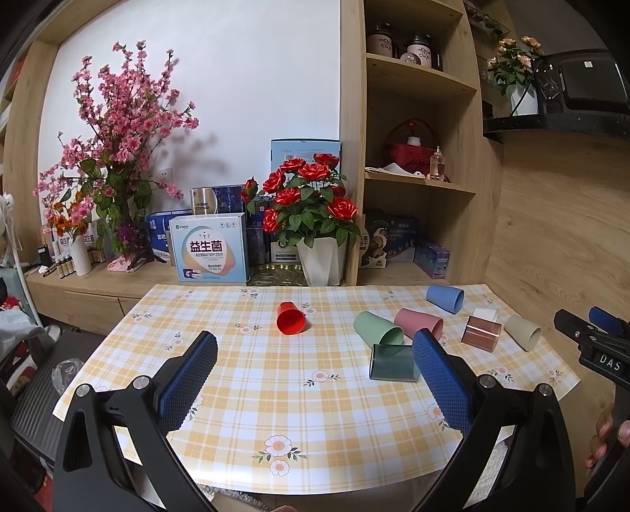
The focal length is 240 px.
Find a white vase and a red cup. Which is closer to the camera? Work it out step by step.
White vase: pixel (322, 262), depth ≈ 74.9 cm
Red cup: pixel (291, 320), depth ≈ 56.8 cm
Comparison: 56.8 < 74.9
Closer to the camera: red cup
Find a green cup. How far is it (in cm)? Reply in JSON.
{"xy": [375, 329], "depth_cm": 47.1}
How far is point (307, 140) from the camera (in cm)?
85.9
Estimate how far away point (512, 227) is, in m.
0.622
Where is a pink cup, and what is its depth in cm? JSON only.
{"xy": [412, 320], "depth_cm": 50.5}
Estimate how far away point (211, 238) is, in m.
0.775
